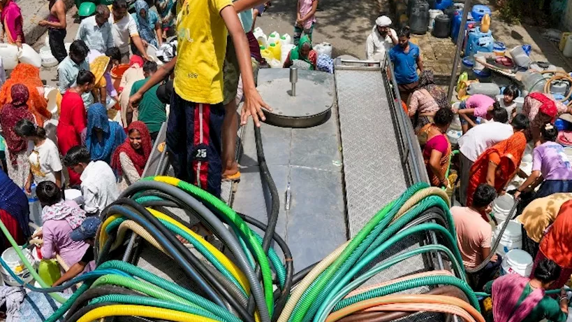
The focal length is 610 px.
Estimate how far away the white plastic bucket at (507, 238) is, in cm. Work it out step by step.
Endpoints: (501, 224), (501, 255)
True size ≈ 31.9 cm
Apparent size = 255 - 224 = 31 px
Depth = focal length × true size / apparent size = 610 × 31.9 / 31 = 627.7 cm
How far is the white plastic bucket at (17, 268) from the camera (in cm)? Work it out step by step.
Endpoints: (12, 246), (12, 285)
True size ≈ 33.5 cm
Apparent size = 285 - 246 = 39 px
Depth = focal length × true size / apparent size = 610 × 33.5 / 39 = 524.0 cm
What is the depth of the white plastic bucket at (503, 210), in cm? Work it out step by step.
Endpoints: (511, 195), (495, 222)
True size ≈ 34.9 cm
Apparent size = √((511 - 495)² + (222 - 195)²) = 31 px
Depth = focal length × true size / apparent size = 610 × 34.9 / 31 = 686.7 cm
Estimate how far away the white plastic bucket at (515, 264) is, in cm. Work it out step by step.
Endpoints: (502, 262), (533, 262)
True size ≈ 29.5 cm
Apparent size = 533 - 502 = 31 px
Depth = focal length × true size / apparent size = 610 × 29.5 / 31 = 580.5 cm
